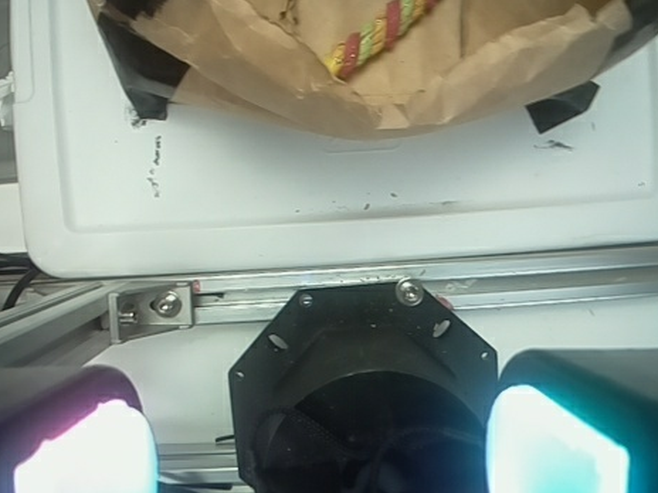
**If I'm looking through this camera, how far away is point (353, 152)? Roughly is fine.**
28 cm

**If I'm looking through this camera, how far away is point (336, 38)? Roughly is fine.**
27 cm

**If I'm looking through this camera, how far away is point (224, 129)? Roughly is fine.**
27 cm

**If I'm looking through this camera, how far away is point (362, 275)? Roughly is fine.**
28 cm

